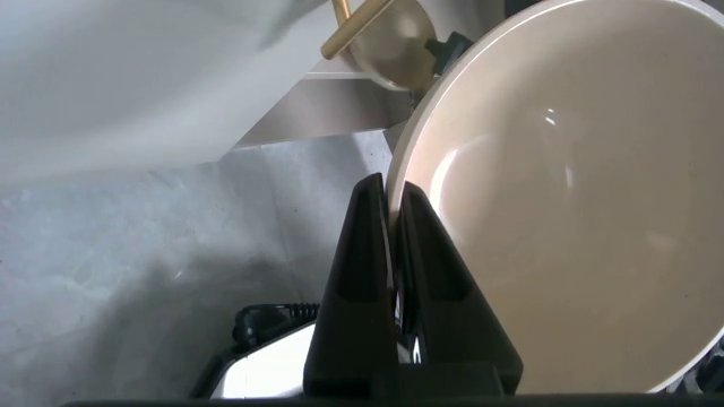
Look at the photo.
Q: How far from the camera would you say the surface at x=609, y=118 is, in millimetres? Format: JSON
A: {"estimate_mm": 153}
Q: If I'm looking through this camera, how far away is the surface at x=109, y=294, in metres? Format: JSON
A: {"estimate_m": 0.572}
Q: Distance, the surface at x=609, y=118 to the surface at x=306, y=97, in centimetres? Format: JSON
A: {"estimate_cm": 60.1}
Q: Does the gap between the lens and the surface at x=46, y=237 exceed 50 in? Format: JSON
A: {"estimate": false}
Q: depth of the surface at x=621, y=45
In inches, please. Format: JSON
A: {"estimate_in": 5.2}
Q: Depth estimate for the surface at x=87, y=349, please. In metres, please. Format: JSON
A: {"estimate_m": 0.554}
